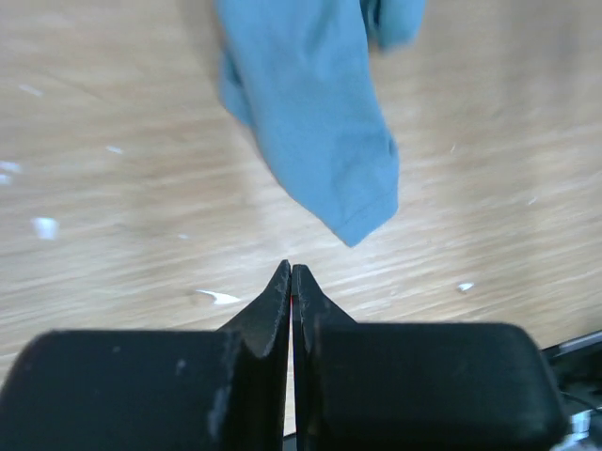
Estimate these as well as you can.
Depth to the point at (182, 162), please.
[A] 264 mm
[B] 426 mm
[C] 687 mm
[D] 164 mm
A
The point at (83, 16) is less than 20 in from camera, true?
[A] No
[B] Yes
B
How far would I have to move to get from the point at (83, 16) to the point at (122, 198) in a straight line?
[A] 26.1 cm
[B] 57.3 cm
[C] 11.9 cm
C
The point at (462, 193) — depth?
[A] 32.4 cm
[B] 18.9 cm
A
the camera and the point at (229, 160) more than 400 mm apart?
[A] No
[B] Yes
A
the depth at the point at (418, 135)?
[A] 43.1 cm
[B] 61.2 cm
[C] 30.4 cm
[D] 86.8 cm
C
